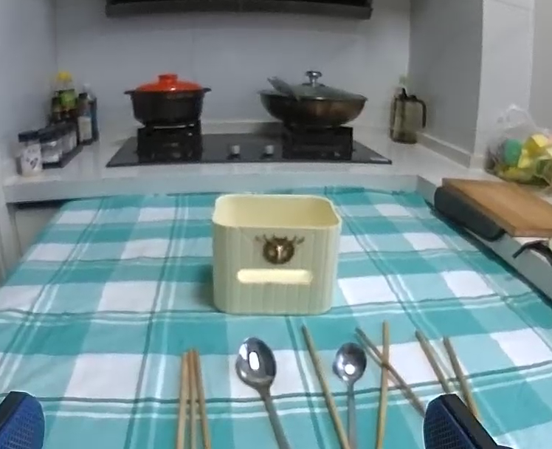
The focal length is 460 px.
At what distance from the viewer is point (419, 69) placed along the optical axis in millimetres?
1491

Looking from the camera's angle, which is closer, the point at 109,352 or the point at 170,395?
the point at 170,395

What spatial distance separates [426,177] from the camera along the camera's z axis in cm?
108.2

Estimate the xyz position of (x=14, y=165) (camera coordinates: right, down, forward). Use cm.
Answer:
(-65.0, -16.1, 100.7)

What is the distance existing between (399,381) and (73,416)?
337 millimetres

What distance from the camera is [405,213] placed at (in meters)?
0.99

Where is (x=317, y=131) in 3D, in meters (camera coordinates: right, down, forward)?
(0.121, -0.266, 1.288)

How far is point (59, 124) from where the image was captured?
1.21 meters

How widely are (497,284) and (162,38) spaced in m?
1.27

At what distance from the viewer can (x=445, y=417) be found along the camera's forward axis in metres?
0.10

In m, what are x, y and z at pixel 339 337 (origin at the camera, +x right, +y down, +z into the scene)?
(0.078, 0.135, 0.535)

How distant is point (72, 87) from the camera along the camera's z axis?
137.7 cm

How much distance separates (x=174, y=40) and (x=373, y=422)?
4.513ft

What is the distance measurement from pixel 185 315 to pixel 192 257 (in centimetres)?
18.0

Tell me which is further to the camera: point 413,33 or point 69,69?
point 413,33

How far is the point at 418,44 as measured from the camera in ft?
4.83

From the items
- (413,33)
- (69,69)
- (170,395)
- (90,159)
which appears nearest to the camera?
(170,395)

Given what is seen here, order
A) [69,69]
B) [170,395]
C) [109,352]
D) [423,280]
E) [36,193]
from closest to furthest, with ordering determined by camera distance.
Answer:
1. [170,395]
2. [109,352]
3. [423,280]
4. [36,193]
5. [69,69]

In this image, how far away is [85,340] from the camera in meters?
0.50

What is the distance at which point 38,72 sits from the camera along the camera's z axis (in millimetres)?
1175

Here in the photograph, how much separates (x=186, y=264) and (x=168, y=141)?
0.61 m

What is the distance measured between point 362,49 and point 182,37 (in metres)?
0.63

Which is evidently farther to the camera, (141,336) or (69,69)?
(69,69)
